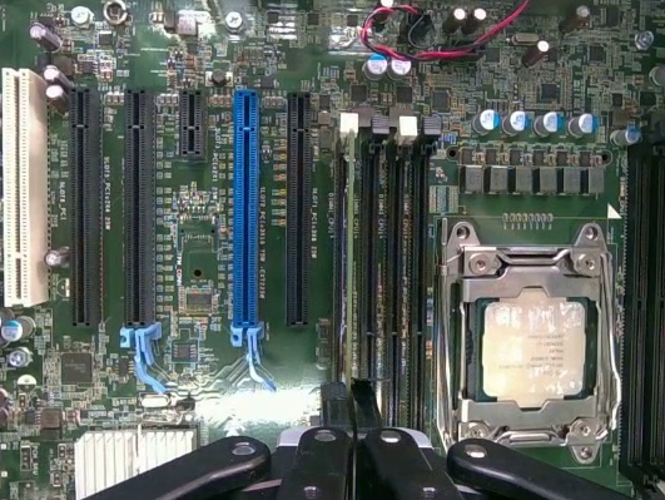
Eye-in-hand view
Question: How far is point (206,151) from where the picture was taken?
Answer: Roughly 19 centimetres from the viewpoint.

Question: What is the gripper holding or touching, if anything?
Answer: A thin upright memory stick

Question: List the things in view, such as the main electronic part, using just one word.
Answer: Motherboard

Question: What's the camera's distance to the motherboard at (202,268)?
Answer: It's about 20 centimetres away.

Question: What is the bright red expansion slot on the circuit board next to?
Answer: There is no bright red expansion slot; the brightly coloured one is blue.

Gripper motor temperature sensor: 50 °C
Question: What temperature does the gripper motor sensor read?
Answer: 50 °C

